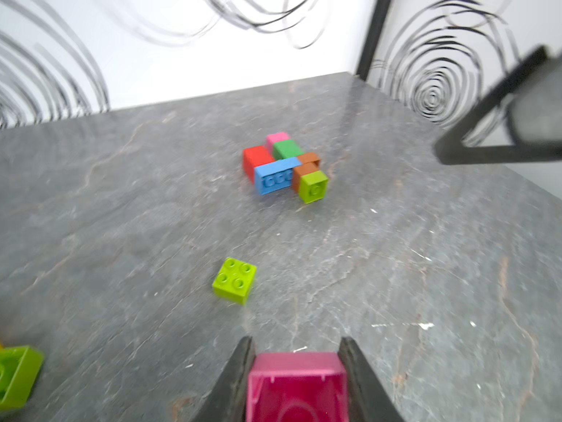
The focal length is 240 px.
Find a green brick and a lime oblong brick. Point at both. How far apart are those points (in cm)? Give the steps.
Green brick: at (232, 283), depth: about 23.0 cm
Lime oblong brick: at (315, 180), depth: about 32.0 cm
Difference in the image plane: about 13.4 cm
Depth difference = 32.0 - 23.0 = 9.0 cm
Distance = sqrt(difference in the image plane^2 + depth difference^2) = sqrt(13.4^2 + 9.0^2) = 16.1 cm
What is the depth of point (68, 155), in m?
0.333
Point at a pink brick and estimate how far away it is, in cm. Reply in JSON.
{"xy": [298, 385], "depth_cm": 7.8}
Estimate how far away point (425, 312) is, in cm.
25.9
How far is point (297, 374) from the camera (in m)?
0.078
